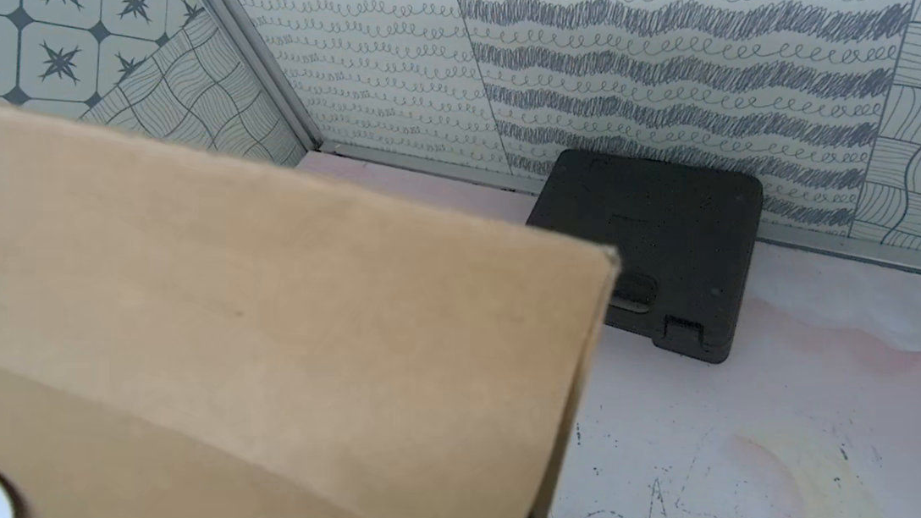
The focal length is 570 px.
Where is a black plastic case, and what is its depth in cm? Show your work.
Location: (680, 217)
Opposite edges: (620, 327), (656, 160)
Apparent span = sqrt((656 - 620)**2 + (327 - 160)**2) = 171 px
Physical span ~ 18.3 cm
Depth = focal length * physical span / apparent span = 570 * 18.3 / 171 = 61.0 cm
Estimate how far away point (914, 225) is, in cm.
56.4
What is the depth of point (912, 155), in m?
0.513
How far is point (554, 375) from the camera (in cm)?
7.1
